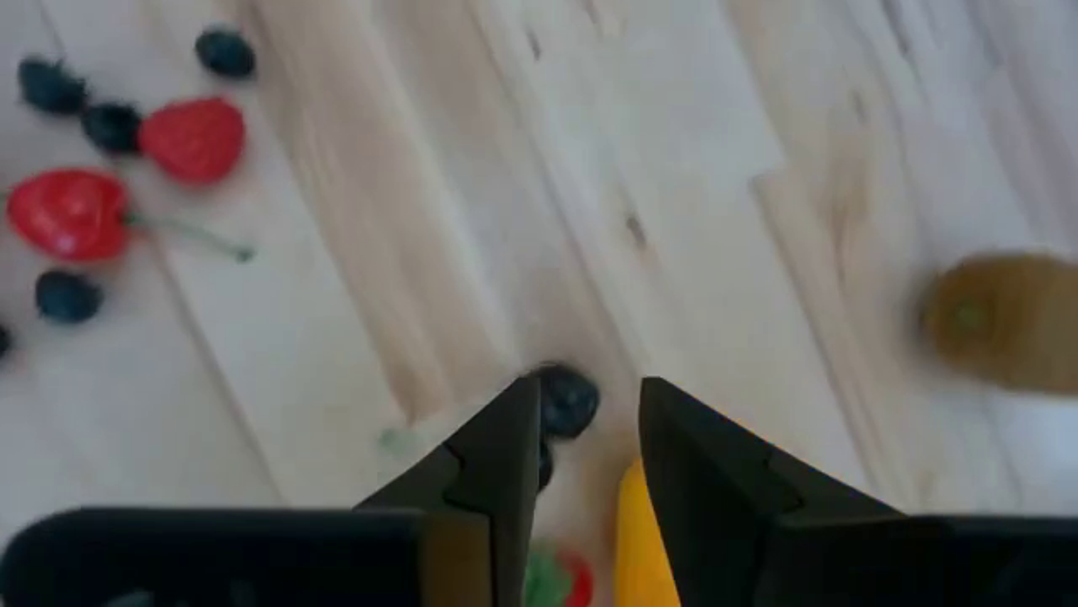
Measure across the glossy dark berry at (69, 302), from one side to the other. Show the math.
True size ≈ 1.4 cm
Opposite edges: (69, 272), (69, 322)
Size in pixels = 322 - 272 = 50 px
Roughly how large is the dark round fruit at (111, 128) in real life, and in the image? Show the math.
True size ≈ 1.3 cm
Opposite edges: (111, 103), (111, 152)
Size in pixels = 152 - 103 = 49 px
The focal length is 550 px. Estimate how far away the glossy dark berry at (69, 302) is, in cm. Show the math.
Depth = focal length · true size / size in pixels = 550 · 1.4 / 50 = 15.4 cm
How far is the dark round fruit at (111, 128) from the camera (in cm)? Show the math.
Depth = focal length · true size / size in pixels = 550 · 1.3 / 49 = 14.6 cm
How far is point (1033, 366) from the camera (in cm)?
19.5
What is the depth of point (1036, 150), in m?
0.255
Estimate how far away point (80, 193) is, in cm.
14.3
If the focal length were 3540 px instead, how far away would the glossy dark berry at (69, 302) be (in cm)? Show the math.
Depth = focal length · true size / size in pixels = 3540 · 1.4 / 50 = 99.1 cm
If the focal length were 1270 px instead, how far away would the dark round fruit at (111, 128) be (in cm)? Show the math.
Depth = focal length · true size / size in pixels = 1270 · 1.3 / 49 = 33.7 cm
